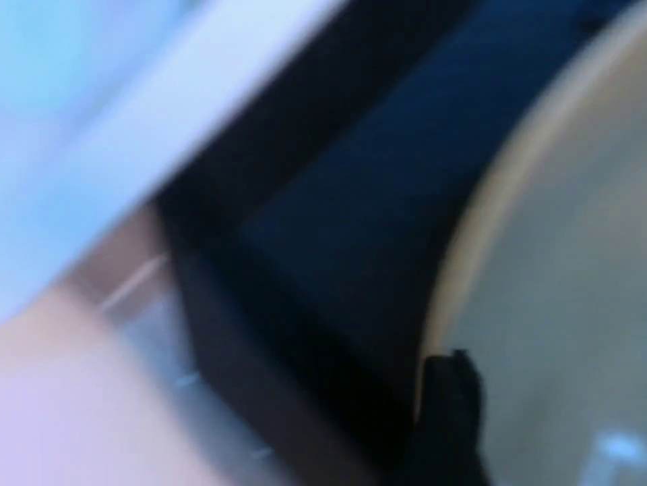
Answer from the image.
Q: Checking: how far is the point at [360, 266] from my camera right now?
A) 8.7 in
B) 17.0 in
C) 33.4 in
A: A
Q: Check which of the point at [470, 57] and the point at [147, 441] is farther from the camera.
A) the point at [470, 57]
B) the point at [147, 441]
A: B
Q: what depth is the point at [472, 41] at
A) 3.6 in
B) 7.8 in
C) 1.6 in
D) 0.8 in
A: B
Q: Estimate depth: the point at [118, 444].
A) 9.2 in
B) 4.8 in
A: A
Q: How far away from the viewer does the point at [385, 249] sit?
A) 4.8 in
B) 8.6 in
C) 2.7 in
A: B
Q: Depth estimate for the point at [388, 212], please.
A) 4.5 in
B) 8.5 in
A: B
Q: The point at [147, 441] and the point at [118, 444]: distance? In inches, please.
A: 0.4 in
